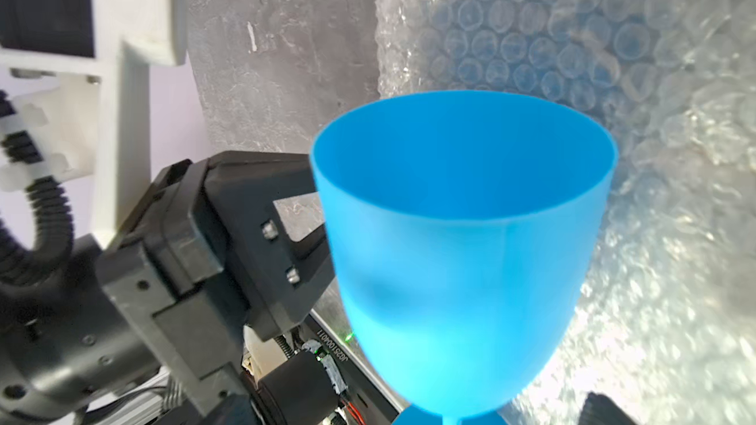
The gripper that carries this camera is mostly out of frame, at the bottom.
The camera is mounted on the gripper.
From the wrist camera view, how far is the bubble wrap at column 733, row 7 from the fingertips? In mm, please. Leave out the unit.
121
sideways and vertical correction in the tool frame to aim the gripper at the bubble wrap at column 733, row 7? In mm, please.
right: 76, then up: 85
